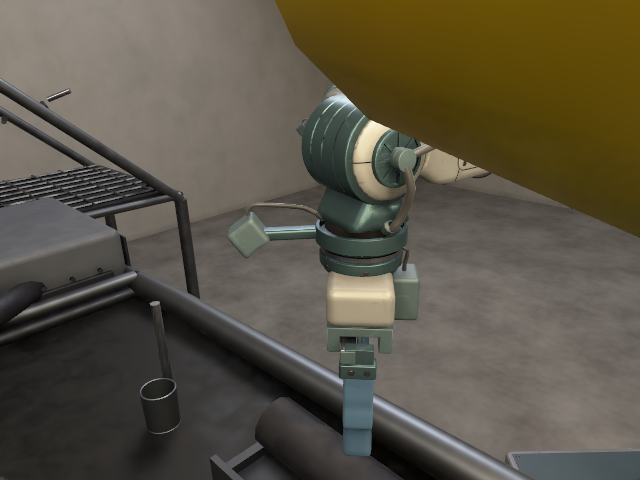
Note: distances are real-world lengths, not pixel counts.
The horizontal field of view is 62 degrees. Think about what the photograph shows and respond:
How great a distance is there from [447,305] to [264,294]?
3.513ft

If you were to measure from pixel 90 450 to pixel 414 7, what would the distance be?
900 mm

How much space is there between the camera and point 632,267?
333.4 centimetres

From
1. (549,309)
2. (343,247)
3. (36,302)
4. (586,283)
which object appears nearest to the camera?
(343,247)

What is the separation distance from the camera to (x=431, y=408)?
2.166 metres

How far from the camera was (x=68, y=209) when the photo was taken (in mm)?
1456

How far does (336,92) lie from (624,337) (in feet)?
7.104

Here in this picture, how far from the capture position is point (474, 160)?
0.437 ft

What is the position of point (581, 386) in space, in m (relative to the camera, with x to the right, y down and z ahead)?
(1.112, 0.623, 2.258)

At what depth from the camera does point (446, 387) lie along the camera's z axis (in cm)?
228.9

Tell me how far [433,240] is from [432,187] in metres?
1.448

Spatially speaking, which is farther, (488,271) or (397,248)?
(488,271)

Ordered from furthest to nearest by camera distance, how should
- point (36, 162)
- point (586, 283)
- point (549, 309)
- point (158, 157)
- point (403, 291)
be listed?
point (158, 157)
point (36, 162)
point (586, 283)
point (549, 309)
point (403, 291)

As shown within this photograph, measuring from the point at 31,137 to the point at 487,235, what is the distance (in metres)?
3.247

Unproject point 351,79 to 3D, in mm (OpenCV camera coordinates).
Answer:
(9, -45, 147)

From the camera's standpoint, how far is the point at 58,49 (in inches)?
137.62

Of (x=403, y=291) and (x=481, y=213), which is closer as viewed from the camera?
(x=403, y=291)

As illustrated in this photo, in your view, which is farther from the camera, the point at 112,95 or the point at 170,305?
the point at 112,95

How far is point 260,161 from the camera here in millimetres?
4871

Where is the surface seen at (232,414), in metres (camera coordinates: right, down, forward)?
(-0.147, 0.292, 0.890)

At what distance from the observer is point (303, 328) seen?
2801 millimetres

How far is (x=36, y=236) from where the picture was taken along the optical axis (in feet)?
4.128

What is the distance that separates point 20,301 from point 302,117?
13.838ft
